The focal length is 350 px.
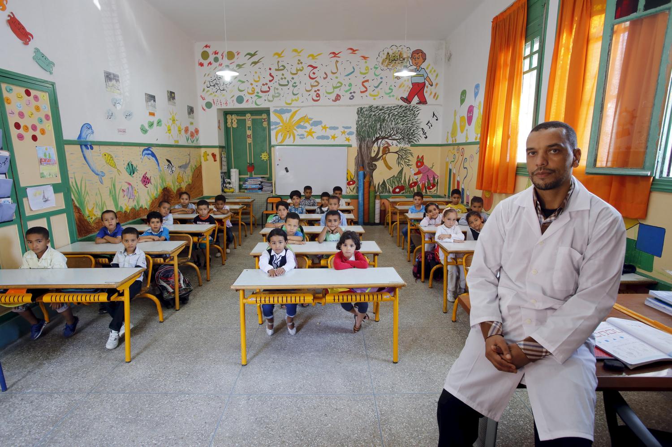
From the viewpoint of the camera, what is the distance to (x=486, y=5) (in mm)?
5398

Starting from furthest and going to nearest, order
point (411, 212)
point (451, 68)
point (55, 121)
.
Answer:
point (451, 68)
point (411, 212)
point (55, 121)

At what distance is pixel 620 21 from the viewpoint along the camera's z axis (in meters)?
2.58

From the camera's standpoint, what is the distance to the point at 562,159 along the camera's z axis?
4.20 ft

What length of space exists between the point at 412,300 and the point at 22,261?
12.0ft

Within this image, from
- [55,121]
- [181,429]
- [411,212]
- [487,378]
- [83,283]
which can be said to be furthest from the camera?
[411,212]

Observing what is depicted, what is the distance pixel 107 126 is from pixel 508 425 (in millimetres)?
5118

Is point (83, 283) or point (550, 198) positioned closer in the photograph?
point (550, 198)

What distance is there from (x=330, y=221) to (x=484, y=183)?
2.60 m

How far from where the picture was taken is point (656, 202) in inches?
99.9

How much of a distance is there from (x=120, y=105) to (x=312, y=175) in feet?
13.0

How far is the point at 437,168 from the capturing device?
7816 millimetres

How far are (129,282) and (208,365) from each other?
0.85 meters

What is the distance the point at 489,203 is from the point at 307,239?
293cm

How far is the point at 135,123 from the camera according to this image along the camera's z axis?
5.00 m

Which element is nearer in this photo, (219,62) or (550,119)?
(550,119)

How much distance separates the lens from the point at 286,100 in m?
7.59

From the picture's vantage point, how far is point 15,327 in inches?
114

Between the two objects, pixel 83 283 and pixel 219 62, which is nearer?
pixel 83 283

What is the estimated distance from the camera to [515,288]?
4.56 ft

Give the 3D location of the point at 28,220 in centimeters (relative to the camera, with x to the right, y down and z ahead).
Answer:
(-277, -2, 315)

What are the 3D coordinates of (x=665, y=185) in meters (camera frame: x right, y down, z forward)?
(2.32, -0.26, 2.45)

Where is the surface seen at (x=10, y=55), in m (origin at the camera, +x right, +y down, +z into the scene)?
(-2.80, -1.44, 2.99)
